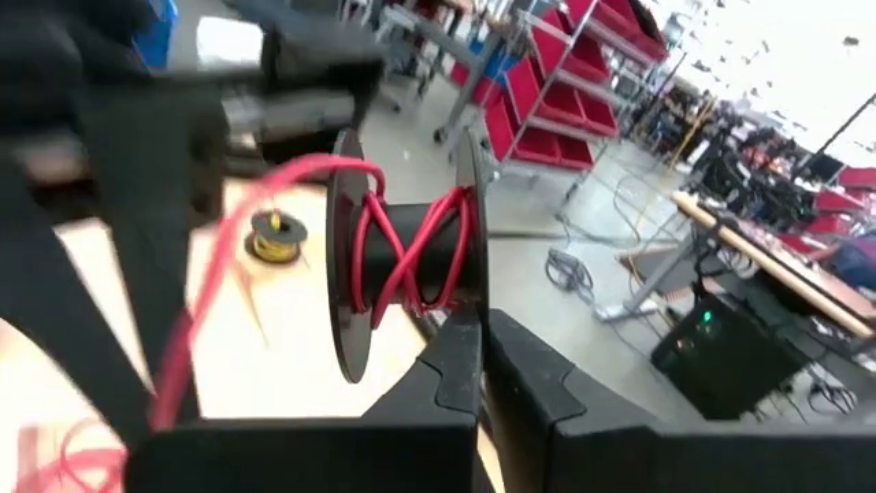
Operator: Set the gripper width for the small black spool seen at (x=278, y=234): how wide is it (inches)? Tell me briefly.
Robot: Width-wise, the small black spool seen at (x=278, y=234) comes in at 2.2 in.
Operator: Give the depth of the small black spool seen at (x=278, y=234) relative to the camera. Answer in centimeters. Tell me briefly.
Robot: In camera coordinates, the small black spool seen at (x=278, y=234) has a depth of 52.0 cm.
